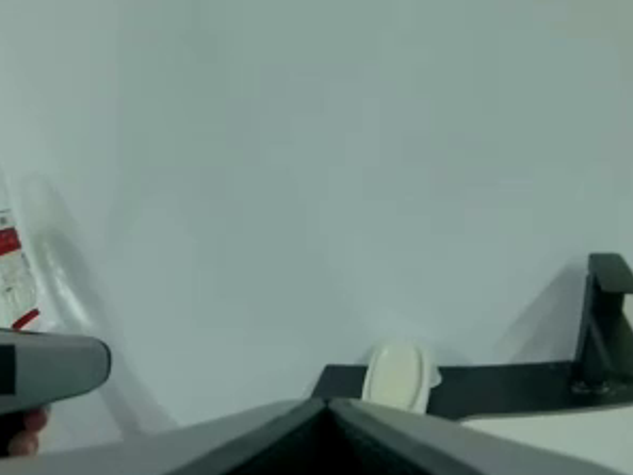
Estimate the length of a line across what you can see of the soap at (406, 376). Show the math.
True size ≈ 8.9 cm
Edge pixels: (368, 368), (437, 383)
Size in the image = √((437 − 368)² + (383 − 368)²) = 71 px
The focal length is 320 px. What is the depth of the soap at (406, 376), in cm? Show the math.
Depth = focal length × true size ÷ size in the image = 320 × 8.9 ÷ 71 = 40.1 cm
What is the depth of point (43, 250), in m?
0.693
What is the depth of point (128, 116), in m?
0.483
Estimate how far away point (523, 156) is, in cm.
33.9
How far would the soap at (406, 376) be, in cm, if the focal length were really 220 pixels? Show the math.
Depth = focal length × true size ÷ size in the image = 220 × 8.9 ÷ 71 = 27.6 cm
